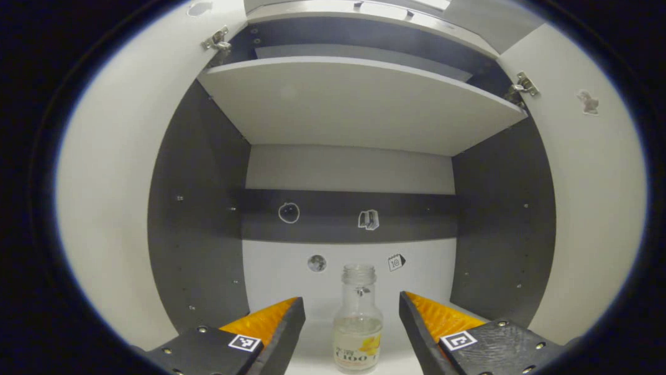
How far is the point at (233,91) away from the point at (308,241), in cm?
Around 34.0 centimeters.

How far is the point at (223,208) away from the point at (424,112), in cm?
Around 38.0 centimeters.

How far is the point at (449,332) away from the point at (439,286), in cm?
Around 41.3 centimeters.

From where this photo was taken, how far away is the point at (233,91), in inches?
Around 9.1 inches.

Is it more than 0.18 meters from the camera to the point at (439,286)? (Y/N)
Y.

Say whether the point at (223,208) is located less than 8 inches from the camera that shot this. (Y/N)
N.

